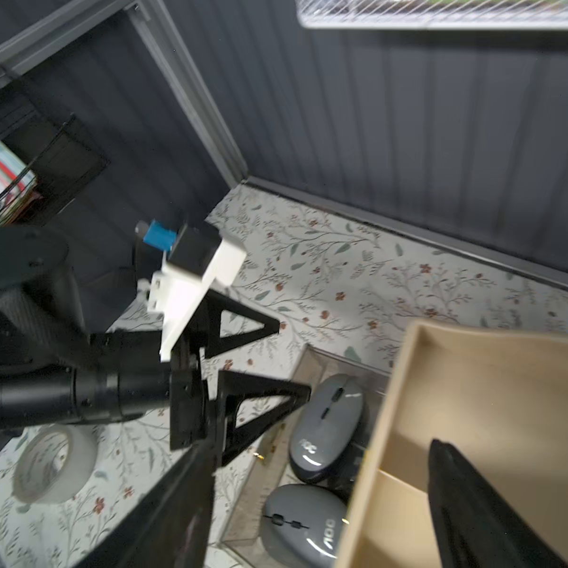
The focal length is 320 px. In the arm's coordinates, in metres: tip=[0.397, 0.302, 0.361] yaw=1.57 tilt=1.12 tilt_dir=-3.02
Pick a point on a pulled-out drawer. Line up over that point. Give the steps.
Pulled-out drawer: at (250, 497)
Going straight down, the gripper lands at: (370, 493)
Error right in the picture ≈ -0.131 m
Error up in the picture ≈ 0.009 m
Picture right, in the arm's axes = (cos(yaw), sin(yaw)) = (cos(1.57), sin(1.57)) = (0.001, 1.000)
Picture up, in the arm's axes = (-sin(yaw), cos(yaw)) = (-1.000, 0.001)
Move = error right × picture right + error up × picture up = -0.131 × (0.001, 1.000) + 0.009 × (-1.000, 0.001) = (-0.009, -0.131) m
Target = tip + move = (0.397, 0.302) + (-0.009, -0.131) = (0.388, 0.171) m
Length of the move = √((-0.009)² + (-0.131)²) = 0.131 m
Lined up to begin with (within 0.02 m)? 0.131 ≥ 0.02, so no
